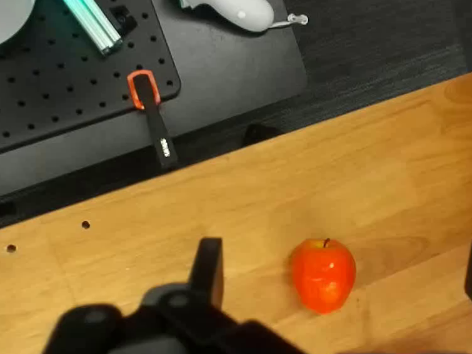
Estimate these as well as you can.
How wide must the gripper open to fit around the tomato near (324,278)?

76 mm

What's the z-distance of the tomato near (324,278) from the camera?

511 mm

